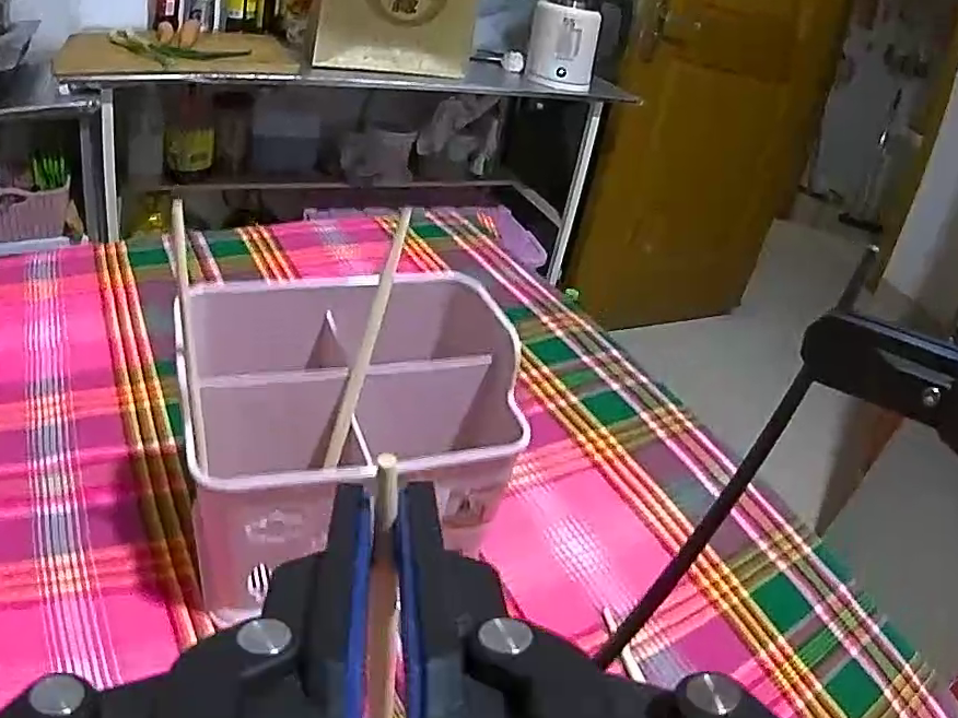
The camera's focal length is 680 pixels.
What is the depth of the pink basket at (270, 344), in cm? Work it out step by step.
Physical size ≈ 15.2 cm
Edge pixels: (187, 458), (524, 417)
Size in pixels = sqrt((524 - 187)^2 + (458 - 417)^2) = 339 px
Depth = focal length * physical size / size in pixels = 680 * 15.2 / 339 = 30.5 cm
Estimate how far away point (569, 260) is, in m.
1.730
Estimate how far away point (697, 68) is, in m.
1.468
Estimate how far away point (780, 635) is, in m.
0.324
